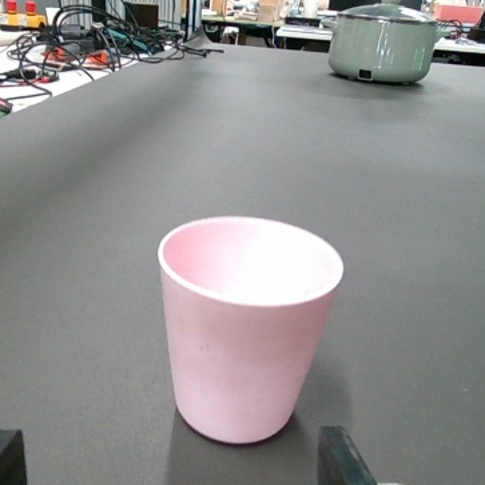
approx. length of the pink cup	10.0 centimetres
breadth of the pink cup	6.2 centimetres
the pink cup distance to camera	24.6 centimetres
